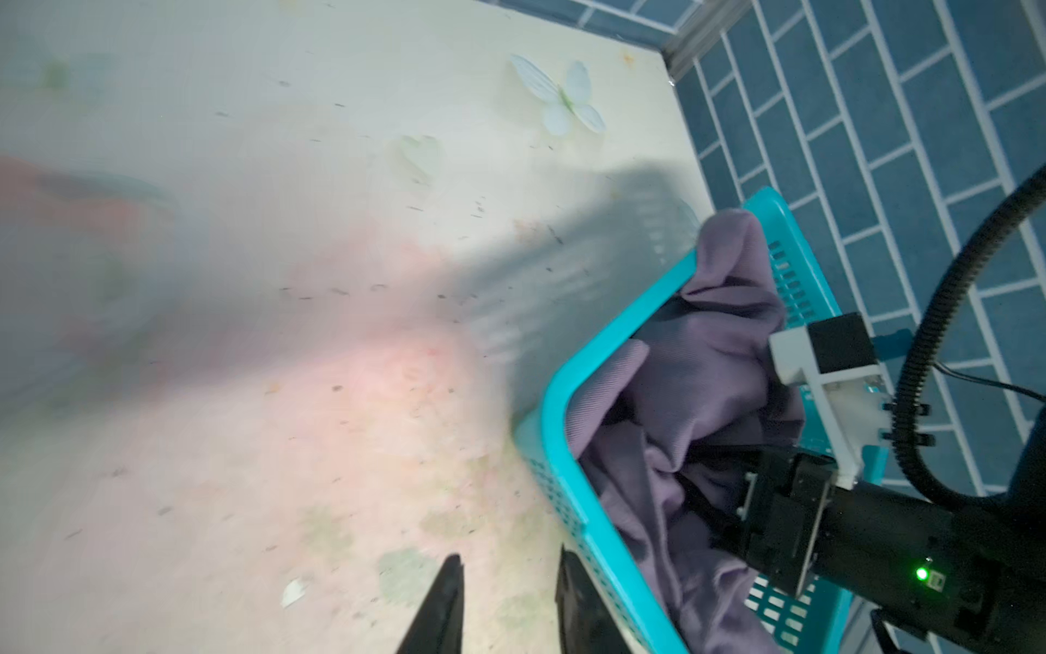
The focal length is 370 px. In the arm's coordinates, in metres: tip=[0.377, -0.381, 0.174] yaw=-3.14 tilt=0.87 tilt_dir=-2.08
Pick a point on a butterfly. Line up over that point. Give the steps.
Butterfly: at (564, 98)
Spot straight below the gripper: (389, 487)
Offset right in the image ≈ 0.140 m
Offset up in the image ≈ 0.336 m
Image right, in the arm's axes = (cos(yaw), sin(yaw)) = (cos(-3.14), sin(-3.14)) = (-1.000, -0.002)
Image up, in the arm's axes = (-sin(yaw), cos(yaw)) = (0.002, -1.000)
Move = offset right · image right + offset up · image up = 0.140 · (-1.000, -0.002) + 0.336 · (0.002, -1.000) = (-0.139, -0.336) m
New position = tip + move = (0.377, -0.381) + (-0.139, -0.336) = (0.238, -0.717) m
Length of the move = √((-0.139)² + (-0.336)²) = 0.364 m
Lined up before the move (within 0.02 m)? 0.364 ≥ 0.02, so no
